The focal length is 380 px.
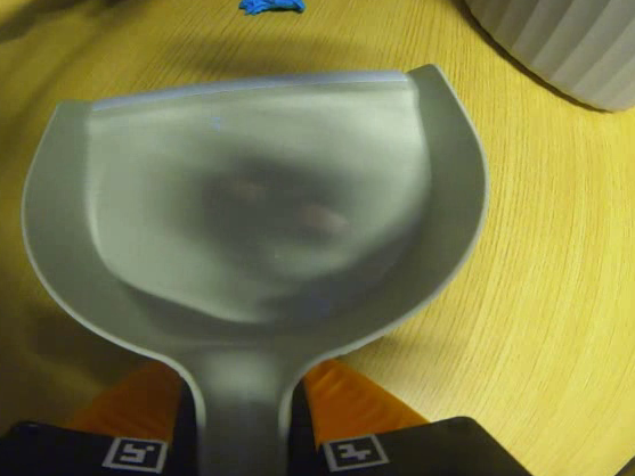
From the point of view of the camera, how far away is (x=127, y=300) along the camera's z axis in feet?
0.44

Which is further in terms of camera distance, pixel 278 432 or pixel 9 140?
pixel 9 140

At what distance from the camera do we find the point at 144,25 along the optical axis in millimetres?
188

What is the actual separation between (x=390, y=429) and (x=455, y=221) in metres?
0.09

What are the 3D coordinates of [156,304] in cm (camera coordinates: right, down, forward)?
(-6.5, 3.3, 13.9)

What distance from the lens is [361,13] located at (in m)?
0.20

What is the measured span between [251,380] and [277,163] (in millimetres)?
102

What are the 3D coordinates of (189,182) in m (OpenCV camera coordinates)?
(-0.056, -0.027, 0.153)

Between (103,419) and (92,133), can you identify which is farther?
(92,133)

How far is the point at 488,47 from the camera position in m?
0.20

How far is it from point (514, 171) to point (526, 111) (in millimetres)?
51

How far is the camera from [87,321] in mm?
104

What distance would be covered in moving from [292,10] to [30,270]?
241 mm

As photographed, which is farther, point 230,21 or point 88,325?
point 230,21

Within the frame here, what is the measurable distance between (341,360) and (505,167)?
136 millimetres

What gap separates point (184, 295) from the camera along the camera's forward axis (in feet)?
0.47

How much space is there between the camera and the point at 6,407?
0.13 m

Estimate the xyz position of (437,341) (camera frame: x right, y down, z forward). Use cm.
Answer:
(5.5, 5.3, 15.3)

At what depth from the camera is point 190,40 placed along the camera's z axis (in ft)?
0.61

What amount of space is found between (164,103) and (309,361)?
14.4cm

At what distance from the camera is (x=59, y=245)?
0.12m
